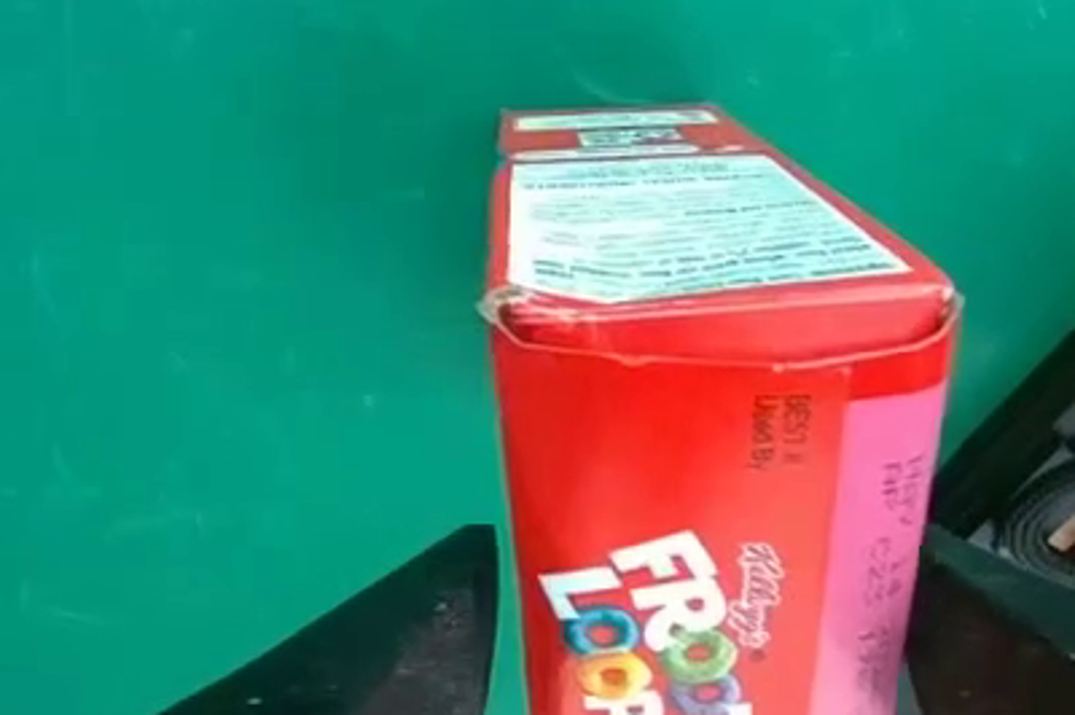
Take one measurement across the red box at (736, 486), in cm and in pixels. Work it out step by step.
Actual size ~ 3.9 cm
Endpoints: (509, 486), (928, 486)
Apparent size = 928 - 509 = 419 px
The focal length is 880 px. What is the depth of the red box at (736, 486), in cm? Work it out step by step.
Depth = focal length * actual size / apparent size = 880 * 3.9 / 419 = 8.2 cm
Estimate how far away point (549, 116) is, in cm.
16.3
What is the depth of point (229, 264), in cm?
18.5
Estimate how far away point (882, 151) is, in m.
0.182
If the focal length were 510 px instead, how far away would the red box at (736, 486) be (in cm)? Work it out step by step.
Depth = focal length * actual size / apparent size = 510 * 3.9 / 419 = 4.7 cm
